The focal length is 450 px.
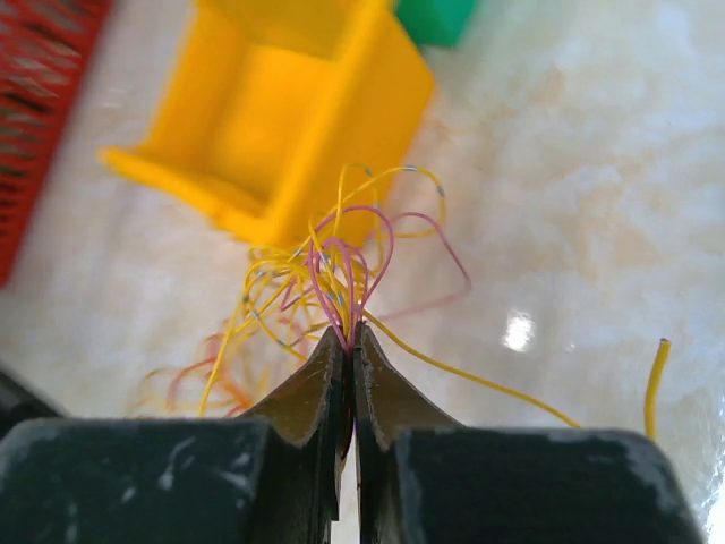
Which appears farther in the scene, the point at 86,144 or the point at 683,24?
the point at 86,144

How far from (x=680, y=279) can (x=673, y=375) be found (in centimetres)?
3.8

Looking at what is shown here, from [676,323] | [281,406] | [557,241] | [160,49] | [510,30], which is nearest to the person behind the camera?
[281,406]

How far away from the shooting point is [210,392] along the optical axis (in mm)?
283

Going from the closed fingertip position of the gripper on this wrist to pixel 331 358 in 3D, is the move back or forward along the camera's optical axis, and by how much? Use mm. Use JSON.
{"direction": "back", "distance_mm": 38}

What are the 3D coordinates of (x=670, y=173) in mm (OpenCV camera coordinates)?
(126, -42, 180)

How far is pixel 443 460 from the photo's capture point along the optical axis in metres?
0.03

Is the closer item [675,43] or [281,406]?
[281,406]

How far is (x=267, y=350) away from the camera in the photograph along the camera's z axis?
0.871 ft

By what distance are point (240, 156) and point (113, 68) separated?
0.21 metres

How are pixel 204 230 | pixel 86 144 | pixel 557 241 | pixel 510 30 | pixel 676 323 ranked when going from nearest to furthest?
1. pixel 676 323
2. pixel 557 241
3. pixel 510 30
4. pixel 204 230
5. pixel 86 144

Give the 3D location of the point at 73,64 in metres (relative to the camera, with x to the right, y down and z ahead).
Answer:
(-0.258, -0.189, 0.391)

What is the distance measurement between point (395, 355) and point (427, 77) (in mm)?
141

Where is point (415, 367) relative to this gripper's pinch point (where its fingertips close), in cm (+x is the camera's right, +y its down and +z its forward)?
(3.0, 2.5, 7.1)

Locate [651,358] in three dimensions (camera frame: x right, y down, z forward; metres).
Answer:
(0.114, 0.033, 0.173)

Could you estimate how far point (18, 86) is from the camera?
0.36 metres

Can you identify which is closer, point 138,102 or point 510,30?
point 510,30

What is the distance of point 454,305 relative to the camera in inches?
8.47

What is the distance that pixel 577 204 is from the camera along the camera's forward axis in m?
0.20

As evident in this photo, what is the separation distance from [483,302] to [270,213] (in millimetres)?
106

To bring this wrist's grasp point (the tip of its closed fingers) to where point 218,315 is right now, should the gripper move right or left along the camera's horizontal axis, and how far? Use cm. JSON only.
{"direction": "left", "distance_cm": 9.1}

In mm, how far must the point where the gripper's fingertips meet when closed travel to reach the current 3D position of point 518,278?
94

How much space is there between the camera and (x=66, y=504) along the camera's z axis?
3.0 centimetres

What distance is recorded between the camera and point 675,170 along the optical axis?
0.18 meters

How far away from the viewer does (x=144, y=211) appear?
1.129 feet

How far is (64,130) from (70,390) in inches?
9.29
